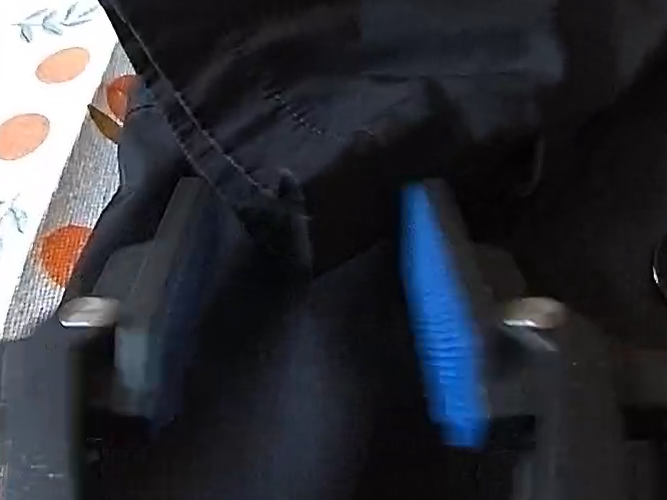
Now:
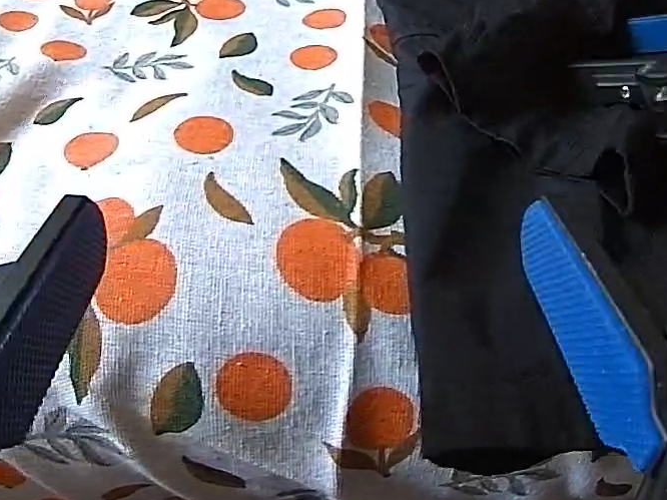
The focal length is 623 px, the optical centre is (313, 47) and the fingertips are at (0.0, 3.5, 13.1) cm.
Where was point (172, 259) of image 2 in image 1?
out of view
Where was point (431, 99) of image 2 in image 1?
[137, 217]
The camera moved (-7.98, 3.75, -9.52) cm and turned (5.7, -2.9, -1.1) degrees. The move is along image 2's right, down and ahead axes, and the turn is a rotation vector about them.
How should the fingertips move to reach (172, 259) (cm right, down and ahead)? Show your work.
Same point in image 1: out of view, so can't triangulate
Estimated depth ≈ 17.1 cm
Right of the camera ≈ -4.1 cm
Down from the camera ≈ 6.2 cm
From the fingertips = (right, down, depth) − fingertips = (-4.1, 6.2, 17.1) − (0.0, 3.5, 13.1) = (-4.1, 2.7, 4.0) cm
Between the fingers? no
